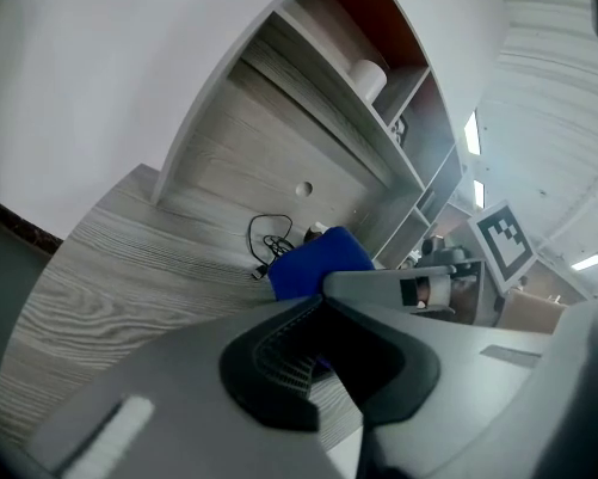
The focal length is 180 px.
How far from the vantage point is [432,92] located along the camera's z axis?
30.1 centimetres

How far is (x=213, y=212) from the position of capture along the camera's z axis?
341 millimetres

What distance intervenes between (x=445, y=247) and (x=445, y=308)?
6.2 cm

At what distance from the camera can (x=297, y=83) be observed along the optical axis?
0.292 metres

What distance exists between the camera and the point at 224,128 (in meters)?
0.321

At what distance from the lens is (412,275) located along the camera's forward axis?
0.387 feet

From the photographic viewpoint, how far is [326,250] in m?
0.174

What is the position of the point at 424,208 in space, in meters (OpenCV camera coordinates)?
(0.532, -0.119, 0.650)

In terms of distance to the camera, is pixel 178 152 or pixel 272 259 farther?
pixel 272 259

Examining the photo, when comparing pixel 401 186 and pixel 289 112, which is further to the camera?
pixel 401 186

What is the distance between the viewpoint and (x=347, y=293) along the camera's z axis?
13.7cm

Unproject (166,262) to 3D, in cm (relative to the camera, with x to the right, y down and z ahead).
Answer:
(-15.6, 3.1, 19.3)

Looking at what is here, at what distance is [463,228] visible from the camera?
0.382ft

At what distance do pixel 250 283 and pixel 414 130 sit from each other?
0.691 metres

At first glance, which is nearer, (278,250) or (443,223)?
(278,250)

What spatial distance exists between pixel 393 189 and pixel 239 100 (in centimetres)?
57.2

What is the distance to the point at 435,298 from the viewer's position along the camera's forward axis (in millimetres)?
117

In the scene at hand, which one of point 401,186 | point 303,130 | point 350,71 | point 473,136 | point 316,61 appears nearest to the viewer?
point 316,61

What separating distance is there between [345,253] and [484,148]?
3.701 meters

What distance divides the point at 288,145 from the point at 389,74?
347 mm

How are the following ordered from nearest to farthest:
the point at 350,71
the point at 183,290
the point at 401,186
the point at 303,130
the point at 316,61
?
the point at 183,290
the point at 316,61
the point at 350,71
the point at 303,130
the point at 401,186

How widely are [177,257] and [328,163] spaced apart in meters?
0.422

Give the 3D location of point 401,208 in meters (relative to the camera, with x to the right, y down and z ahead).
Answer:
(0.354, -0.100, 0.554)
